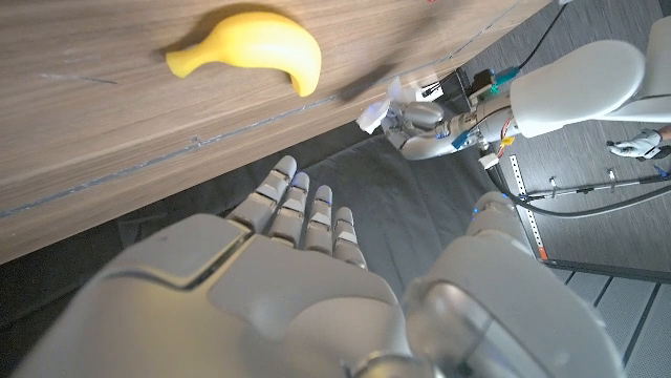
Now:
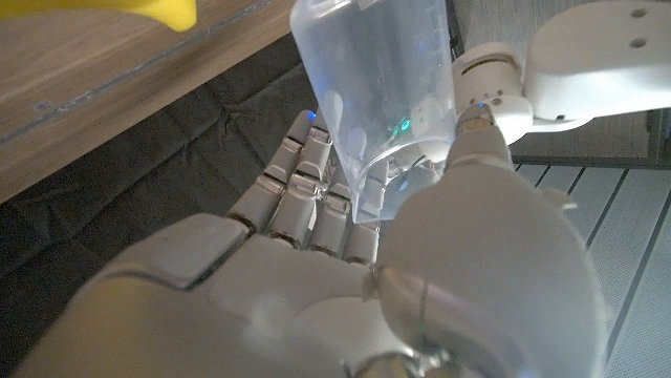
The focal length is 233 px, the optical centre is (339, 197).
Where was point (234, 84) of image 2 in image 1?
[300, 154]
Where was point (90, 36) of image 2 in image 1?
[249, 95]
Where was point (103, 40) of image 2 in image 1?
[252, 99]
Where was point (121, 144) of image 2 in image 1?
[207, 187]
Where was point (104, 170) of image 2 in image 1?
[188, 206]
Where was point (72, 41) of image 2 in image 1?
[239, 96]
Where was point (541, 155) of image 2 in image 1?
[597, 263]
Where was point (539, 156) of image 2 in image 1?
[594, 264]
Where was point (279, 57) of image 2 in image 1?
[338, 138]
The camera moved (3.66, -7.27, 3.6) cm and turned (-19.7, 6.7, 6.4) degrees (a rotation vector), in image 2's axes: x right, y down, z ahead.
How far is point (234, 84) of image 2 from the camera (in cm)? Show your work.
Same point in image 1: (300, 154)
Lens distortion: small, but non-square pixels can throw off triangulation
Estimated depth ≈ 56.4 cm
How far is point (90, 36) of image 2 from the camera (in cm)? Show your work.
Same point in image 1: (249, 95)
Lens distortion: small, but non-square pixels can throw off triangulation
Estimated depth ≈ 18.4 cm
